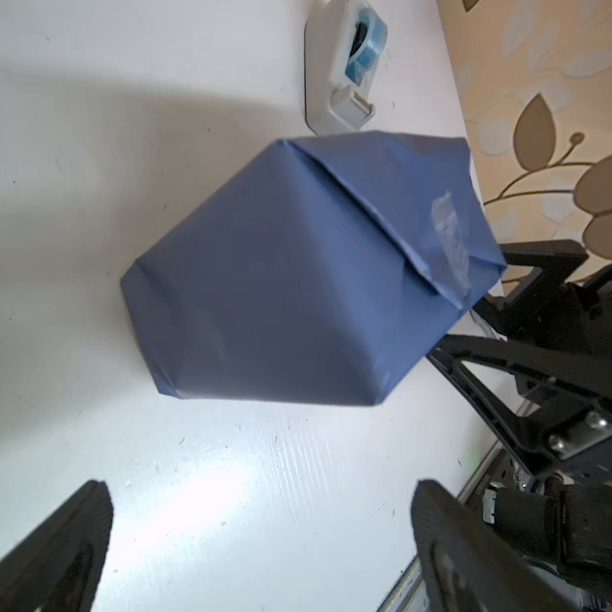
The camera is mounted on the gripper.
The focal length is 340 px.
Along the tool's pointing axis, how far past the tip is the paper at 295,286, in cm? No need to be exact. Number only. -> 3
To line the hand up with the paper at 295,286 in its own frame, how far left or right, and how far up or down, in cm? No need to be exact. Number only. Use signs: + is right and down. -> 1, -5
